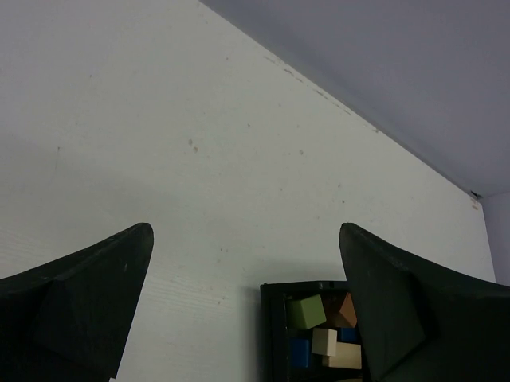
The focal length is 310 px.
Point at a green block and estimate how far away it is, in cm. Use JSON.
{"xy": [306, 310], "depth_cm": 33.0}
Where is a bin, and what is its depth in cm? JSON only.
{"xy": [272, 334], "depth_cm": 33.0}
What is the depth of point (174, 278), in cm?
31.8
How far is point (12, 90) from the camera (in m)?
0.286
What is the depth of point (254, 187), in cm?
41.7
